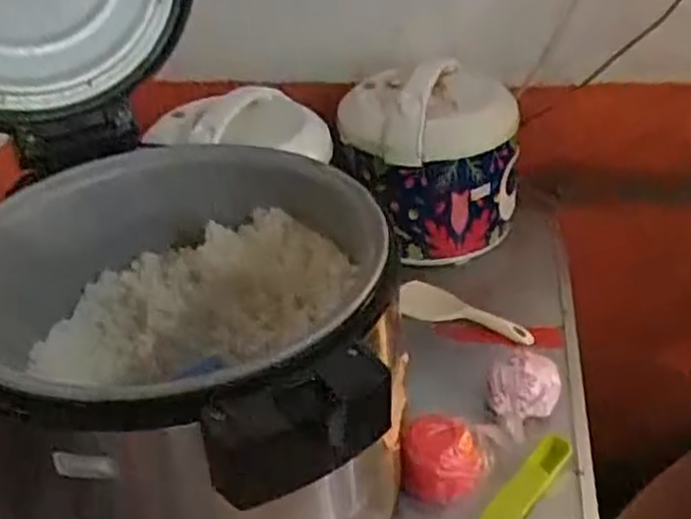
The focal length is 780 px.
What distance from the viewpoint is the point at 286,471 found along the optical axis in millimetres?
517

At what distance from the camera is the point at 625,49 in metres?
1.139

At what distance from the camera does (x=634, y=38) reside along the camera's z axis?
1.120 metres

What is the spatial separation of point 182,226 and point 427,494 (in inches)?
14.98

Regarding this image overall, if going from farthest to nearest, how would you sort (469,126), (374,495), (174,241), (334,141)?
(469,126) → (334,141) → (174,241) → (374,495)

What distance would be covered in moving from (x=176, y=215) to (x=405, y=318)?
1.186ft

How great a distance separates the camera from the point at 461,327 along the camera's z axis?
3.336 feet

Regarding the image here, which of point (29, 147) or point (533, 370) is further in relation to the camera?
point (533, 370)

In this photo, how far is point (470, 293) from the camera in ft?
4.038

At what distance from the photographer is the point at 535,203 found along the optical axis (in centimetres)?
114.8

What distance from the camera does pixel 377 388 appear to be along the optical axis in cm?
51.8

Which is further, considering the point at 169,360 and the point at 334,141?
the point at 334,141

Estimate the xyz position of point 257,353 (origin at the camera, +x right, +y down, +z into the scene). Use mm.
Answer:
(-85, 90, 749)

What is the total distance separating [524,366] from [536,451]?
0.098 m

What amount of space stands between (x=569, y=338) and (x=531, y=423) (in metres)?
0.171

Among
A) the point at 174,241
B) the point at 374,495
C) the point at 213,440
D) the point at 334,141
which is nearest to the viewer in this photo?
the point at 213,440

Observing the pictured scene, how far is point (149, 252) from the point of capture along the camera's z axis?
0.805 m

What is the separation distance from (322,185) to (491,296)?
59.9 cm

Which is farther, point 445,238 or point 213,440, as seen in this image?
point 445,238

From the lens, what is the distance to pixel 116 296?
78.4cm

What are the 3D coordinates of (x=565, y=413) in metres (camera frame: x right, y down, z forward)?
(0.244, 0.170, 0.859)

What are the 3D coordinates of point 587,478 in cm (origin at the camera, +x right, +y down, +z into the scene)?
(25.0, 22.6, 80.0)

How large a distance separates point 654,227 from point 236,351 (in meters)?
0.698
